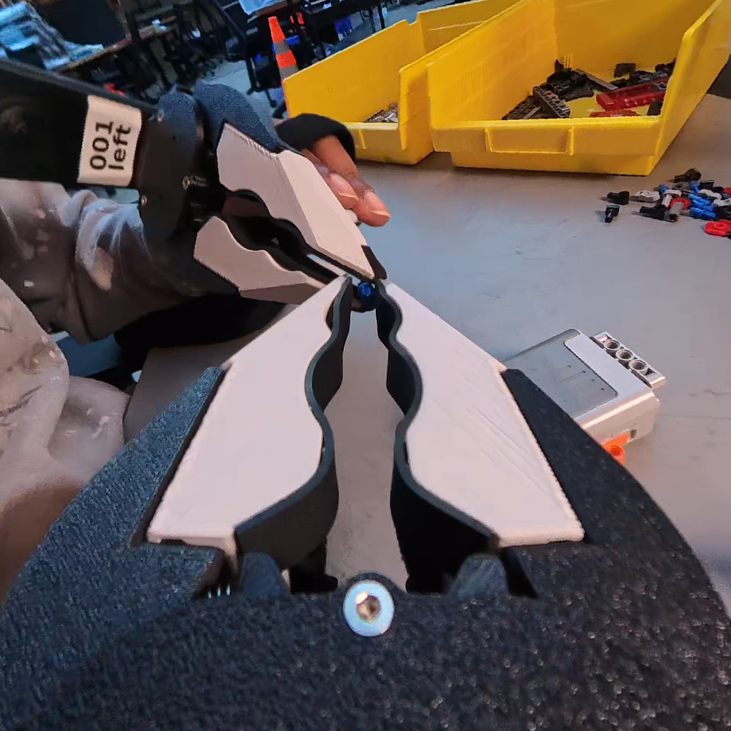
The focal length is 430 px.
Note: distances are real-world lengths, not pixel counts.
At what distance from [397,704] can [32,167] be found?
227mm

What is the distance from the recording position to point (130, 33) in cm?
425.5

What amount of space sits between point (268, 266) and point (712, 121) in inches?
17.44

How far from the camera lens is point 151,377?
0.348 metres

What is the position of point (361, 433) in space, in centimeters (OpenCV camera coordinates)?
(-0.2, 3.7, 25.1)

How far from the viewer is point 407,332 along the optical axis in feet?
0.356

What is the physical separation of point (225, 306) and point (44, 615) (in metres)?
0.325

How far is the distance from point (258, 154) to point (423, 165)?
36.2 centimetres

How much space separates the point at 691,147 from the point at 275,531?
1.510 feet

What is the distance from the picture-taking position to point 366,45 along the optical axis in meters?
0.588

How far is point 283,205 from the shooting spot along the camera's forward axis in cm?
16.2

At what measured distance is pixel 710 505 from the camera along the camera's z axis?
178mm

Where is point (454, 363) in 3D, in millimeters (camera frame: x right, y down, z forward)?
(20, -1, 99)

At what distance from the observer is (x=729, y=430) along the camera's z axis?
0.639 feet

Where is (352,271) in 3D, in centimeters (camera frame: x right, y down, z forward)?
(-0.5, -3.5, 15.4)

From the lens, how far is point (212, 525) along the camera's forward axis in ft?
0.220

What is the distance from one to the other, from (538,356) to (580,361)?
1.9 centimetres

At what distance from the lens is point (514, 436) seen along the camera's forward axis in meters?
0.081
